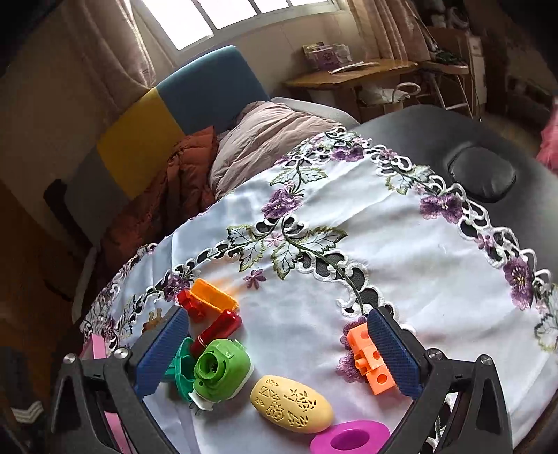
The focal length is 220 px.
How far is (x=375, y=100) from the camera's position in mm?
673

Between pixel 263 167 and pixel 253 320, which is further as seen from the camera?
pixel 263 167

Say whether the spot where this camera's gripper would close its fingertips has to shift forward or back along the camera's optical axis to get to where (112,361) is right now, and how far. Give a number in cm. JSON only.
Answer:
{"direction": "back", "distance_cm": 7.4}

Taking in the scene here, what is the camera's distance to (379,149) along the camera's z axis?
11.92 inches

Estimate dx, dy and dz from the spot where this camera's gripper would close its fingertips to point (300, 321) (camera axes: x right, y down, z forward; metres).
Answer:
(0.021, 0.040, 0.073)

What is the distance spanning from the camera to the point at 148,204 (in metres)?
0.624

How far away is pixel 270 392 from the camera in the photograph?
0.480 feet

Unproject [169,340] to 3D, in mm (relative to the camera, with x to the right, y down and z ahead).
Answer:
(-51, 45, 85)

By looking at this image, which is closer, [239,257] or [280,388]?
[280,388]

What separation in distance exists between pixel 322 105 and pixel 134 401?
704mm

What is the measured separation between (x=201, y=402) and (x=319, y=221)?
24.7 centimetres

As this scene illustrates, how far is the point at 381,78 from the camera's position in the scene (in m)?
0.569

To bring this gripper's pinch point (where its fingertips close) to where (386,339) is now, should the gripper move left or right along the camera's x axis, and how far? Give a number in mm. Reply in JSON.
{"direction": "right", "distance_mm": 50}

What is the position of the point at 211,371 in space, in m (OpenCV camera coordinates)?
(-0.062, 0.119, 0.170)

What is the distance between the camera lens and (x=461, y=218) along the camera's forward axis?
179mm

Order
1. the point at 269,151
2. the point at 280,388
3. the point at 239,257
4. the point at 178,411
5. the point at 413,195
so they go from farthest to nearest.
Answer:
the point at 269,151 → the point at 239,257 → the point at 413,195 → the point at 178,411 → the point at 280,388

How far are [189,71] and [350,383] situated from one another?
1.008m

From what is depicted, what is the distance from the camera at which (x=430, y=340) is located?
0.134 metres

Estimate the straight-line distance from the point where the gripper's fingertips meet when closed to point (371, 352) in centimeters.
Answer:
8.3

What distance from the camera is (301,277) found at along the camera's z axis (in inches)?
9.15

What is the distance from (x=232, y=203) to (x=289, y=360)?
27.8cm

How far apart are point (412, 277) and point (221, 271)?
9.21 inches

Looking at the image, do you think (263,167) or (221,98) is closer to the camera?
(263,167)

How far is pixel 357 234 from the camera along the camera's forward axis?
23.2 cm

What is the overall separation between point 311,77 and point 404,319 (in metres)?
1.035

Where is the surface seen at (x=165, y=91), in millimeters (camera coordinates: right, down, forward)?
(-450, -612, 606)

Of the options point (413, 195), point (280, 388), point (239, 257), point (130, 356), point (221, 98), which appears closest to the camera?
point (130, 356)
